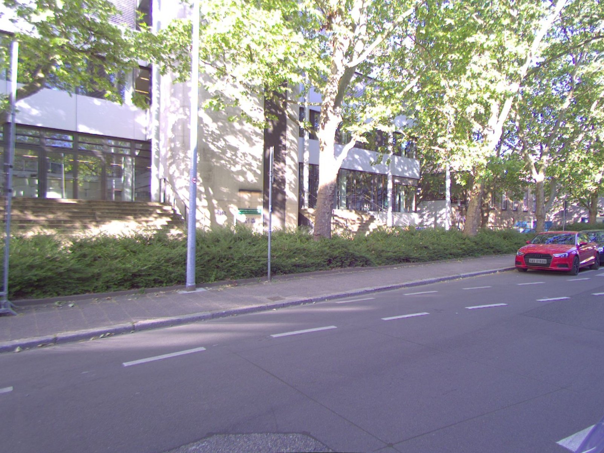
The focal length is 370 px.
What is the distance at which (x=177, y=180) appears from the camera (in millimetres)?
16821

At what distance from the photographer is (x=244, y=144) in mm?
17995

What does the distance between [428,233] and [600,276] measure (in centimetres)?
593

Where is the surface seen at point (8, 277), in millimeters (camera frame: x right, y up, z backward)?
(-4599, -770, -6132)

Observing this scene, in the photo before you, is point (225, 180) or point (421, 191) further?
point (421, 191)

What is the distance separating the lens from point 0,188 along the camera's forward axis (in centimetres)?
1679

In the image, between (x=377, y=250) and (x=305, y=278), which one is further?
(x=377, y=250)

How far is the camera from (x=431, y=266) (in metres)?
12.7

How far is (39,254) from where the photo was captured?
7.19 metres

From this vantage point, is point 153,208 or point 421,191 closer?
point 153,208

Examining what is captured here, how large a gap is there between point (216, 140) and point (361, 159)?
49.8 feet

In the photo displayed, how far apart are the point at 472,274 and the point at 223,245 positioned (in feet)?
25.3

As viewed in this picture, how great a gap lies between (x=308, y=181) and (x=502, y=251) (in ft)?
35.0

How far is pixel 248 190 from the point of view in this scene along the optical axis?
1806 centimetres

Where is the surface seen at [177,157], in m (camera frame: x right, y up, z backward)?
(-5.47, 2.91, -16.81)

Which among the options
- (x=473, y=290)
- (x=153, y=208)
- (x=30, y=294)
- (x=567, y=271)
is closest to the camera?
(x=30, y=294)

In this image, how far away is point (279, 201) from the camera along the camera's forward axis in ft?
63.2

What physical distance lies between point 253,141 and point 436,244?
9694 mm

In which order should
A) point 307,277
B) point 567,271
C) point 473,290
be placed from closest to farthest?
point 473,290 < point 307,277 < point 567,271

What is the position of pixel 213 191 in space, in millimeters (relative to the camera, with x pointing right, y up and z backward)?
(-3987, 1540, -17094)

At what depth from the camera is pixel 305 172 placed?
21481 millimetres

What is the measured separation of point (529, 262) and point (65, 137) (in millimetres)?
22164

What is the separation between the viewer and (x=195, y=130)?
8043mm
